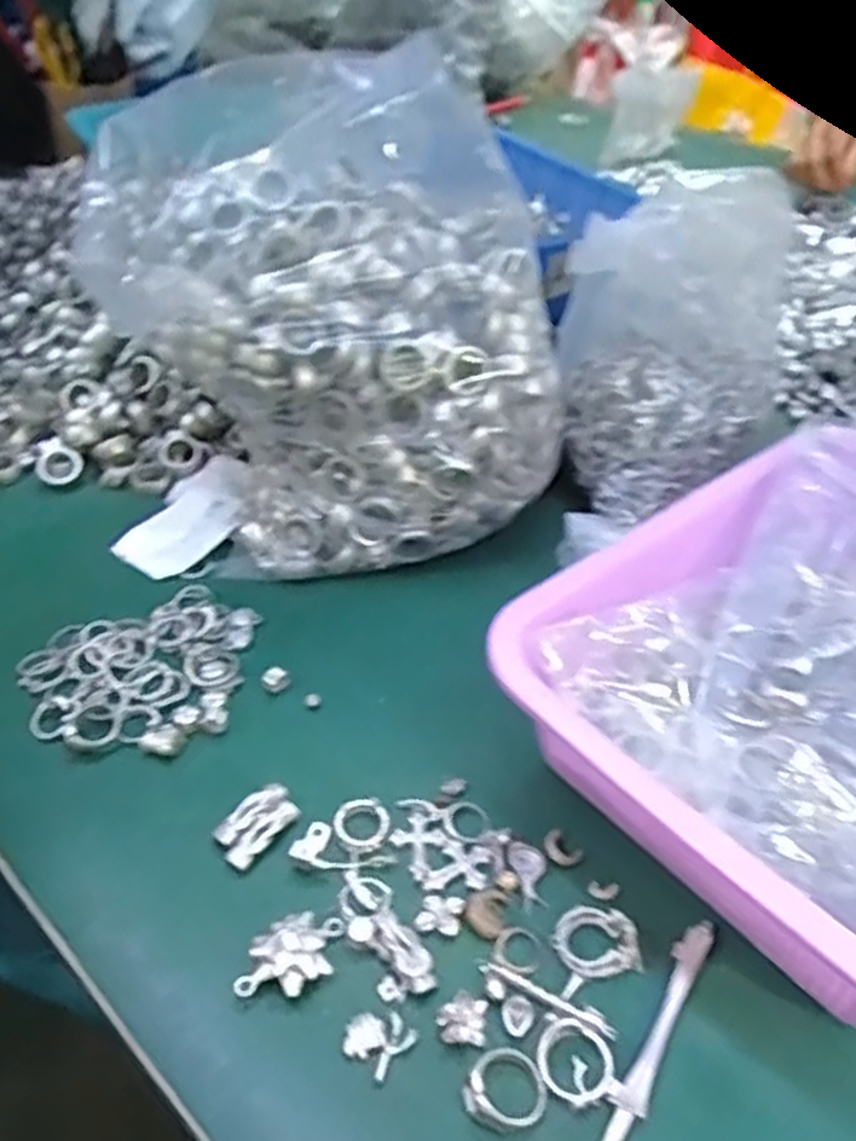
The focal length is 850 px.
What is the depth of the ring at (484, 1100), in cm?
29.2
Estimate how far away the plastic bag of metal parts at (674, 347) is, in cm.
51.6
